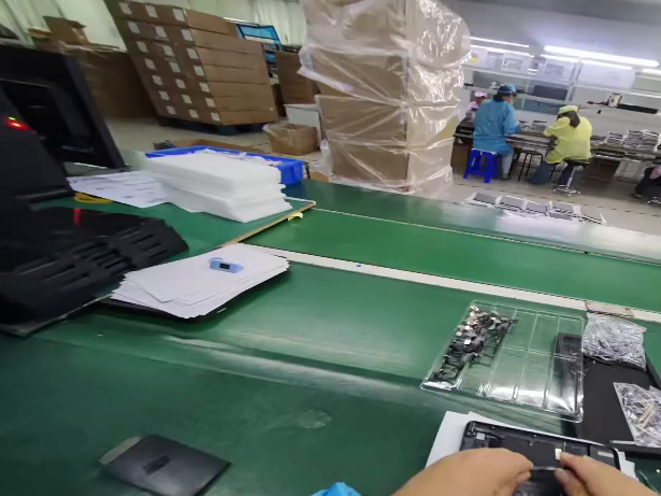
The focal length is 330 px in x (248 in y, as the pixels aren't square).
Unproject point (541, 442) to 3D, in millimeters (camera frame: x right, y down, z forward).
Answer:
(203, 273, 272)

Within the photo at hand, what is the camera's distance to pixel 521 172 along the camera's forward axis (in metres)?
4.308

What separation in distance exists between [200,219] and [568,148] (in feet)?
12.081

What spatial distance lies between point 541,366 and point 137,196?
3.836 feet

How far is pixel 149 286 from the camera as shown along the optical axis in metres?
0.755

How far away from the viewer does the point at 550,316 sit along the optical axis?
1.710 ft

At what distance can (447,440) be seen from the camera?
30.7cm

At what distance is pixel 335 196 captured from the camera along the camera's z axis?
1.537m

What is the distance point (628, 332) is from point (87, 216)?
54.92 inches

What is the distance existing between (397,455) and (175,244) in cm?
68.6

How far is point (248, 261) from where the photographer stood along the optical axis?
2.609 ft

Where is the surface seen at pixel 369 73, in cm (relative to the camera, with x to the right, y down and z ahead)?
(12.7, -69.8, 115.2)

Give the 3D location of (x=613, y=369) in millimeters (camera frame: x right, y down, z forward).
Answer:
(421, 252, 386)

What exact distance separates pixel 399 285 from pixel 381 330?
0.546ft

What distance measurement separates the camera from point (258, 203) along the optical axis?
1.045m

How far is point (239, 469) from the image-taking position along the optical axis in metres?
0.394

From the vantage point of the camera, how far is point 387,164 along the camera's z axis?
1344 mm
